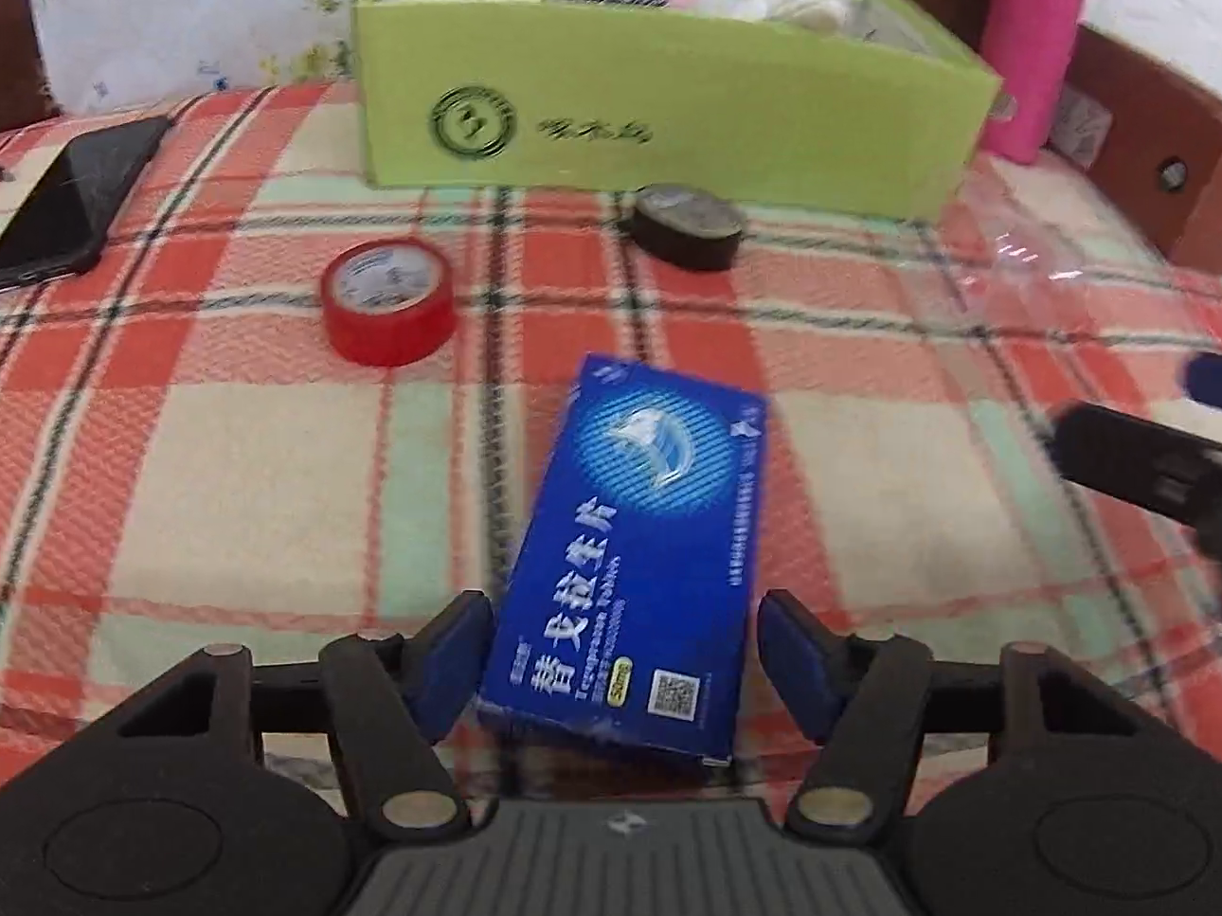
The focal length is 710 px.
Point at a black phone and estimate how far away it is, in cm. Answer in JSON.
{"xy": [71, 203], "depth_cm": 24.9}
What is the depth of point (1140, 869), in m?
0.041
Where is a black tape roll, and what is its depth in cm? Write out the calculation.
Position in the image: (689, 224)
Opposite edges: (631, 206), (738, 247)
Span in pixels = sqrt((738 - 631)^2 + (247 - 206)^2) = 115 px
Real span: about 4.5 cm
Distance from the camera = focal length * real span / span in pixels = 710 * 4.5 / 115 = 27.8 cm
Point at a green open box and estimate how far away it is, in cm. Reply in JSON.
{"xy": [663, 85], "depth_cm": 25.9}
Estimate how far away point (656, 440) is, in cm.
17.4
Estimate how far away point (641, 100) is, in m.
0.264
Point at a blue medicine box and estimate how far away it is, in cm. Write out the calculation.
Position in the image: (636, 549)
Opposite edges: (525, 532), (754, 584)
Span in pixels = sqrt((754 - 525)^2 + (584 - 532)^2) = 235 px
Real span: about 5.2 cm
Distance from the camera = focal length * real span / span in pixels = 710 * 5.2 / 235 = 15.7 cm
